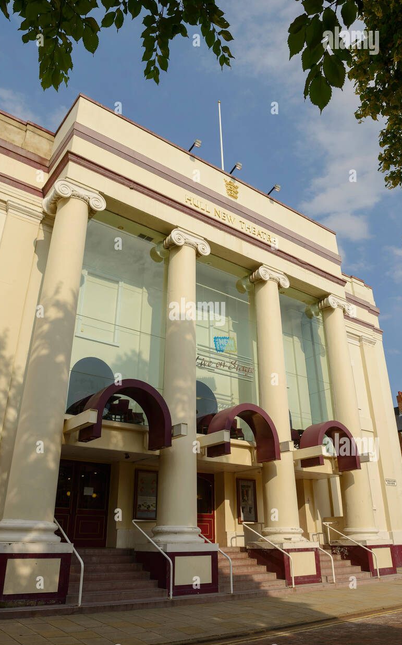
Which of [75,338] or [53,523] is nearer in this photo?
[53,523]

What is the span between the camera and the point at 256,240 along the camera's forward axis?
1725cm

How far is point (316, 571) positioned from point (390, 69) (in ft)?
41.0

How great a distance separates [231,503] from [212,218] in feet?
32.1

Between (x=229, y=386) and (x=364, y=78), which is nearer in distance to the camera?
(x=364, y=78)

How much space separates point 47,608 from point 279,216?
15255mm

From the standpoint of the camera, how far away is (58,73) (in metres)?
3.91

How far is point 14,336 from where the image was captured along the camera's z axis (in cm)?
1243

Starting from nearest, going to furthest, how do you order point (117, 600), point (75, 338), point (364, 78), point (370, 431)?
1. point (364, 78)
2. point (117, 600)
3. point (75, 338)
4. point (370, 431)

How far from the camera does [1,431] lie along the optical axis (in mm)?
11368

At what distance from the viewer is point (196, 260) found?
16257mm

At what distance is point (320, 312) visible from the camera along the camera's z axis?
780 inches

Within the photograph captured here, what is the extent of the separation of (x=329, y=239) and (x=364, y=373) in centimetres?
660

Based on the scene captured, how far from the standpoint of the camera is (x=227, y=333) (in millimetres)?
17457

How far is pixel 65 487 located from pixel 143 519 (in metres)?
2.54

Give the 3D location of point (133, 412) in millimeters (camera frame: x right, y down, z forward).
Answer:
(-1923, 2564, 13367)

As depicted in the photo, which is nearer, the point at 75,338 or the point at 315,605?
the point at 315,605

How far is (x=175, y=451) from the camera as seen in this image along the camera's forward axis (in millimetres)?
12205

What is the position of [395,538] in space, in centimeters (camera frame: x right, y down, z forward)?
(801, 891, 1921)

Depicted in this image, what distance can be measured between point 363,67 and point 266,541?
487 inches

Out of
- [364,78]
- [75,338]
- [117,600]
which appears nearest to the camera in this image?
[364,78]

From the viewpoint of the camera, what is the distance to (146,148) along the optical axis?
15.4m

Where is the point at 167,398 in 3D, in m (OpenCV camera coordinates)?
(-0.94, 2.10, 12.94)
